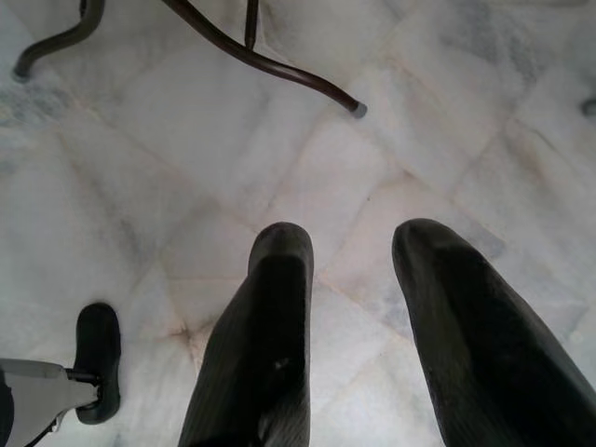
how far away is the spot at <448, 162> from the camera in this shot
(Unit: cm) 68.4
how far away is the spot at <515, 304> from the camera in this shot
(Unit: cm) 7.0
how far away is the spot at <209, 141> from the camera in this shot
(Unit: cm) 67.0
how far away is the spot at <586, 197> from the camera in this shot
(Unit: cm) 68.5
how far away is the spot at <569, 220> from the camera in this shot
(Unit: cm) 68.1
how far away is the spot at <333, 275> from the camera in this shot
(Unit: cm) 65.9
